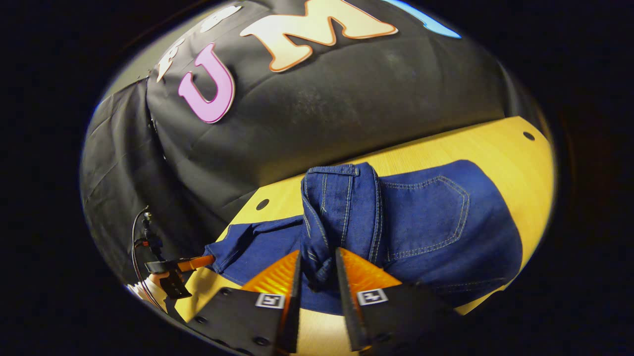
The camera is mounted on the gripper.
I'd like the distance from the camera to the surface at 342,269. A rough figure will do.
I'd estimate 9cm.

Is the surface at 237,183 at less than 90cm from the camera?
yes

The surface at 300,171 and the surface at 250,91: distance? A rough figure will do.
~33cm

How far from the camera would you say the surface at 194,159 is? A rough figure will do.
It's 56cm away.

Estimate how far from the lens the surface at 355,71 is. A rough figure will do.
About 26cm from the camera.

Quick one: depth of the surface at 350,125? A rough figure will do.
Somewhere near 37cm.

